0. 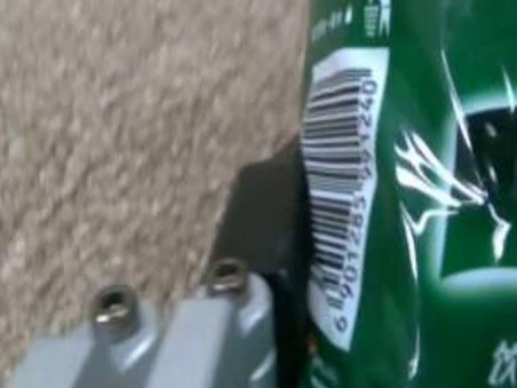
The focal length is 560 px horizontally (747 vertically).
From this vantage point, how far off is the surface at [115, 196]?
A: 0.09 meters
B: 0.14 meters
B

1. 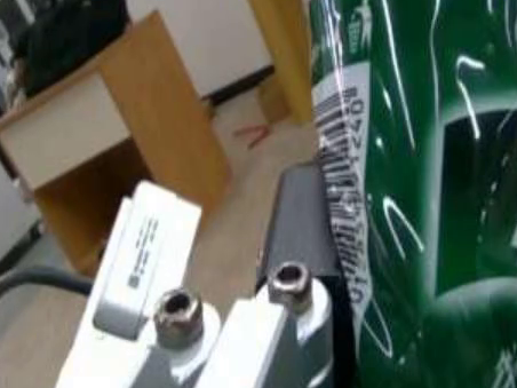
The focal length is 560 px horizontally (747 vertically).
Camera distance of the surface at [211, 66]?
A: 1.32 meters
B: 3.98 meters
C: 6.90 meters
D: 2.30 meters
D

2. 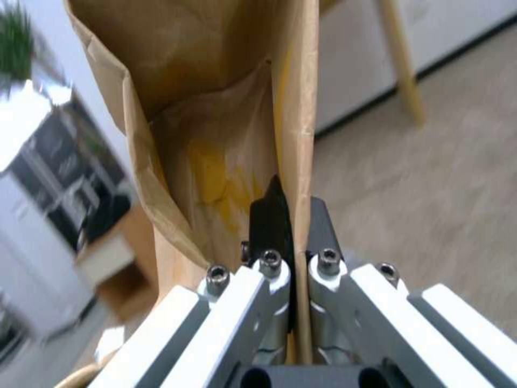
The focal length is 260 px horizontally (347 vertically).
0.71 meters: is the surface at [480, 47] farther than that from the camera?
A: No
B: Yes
B

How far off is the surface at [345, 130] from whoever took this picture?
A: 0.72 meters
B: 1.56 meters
B

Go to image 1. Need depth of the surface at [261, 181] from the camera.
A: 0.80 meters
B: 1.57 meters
B

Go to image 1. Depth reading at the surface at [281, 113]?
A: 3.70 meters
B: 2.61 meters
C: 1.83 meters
C

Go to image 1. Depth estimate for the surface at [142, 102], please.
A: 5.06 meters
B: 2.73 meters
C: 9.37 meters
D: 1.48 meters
D

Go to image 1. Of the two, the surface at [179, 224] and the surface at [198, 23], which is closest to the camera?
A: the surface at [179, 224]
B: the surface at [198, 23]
A

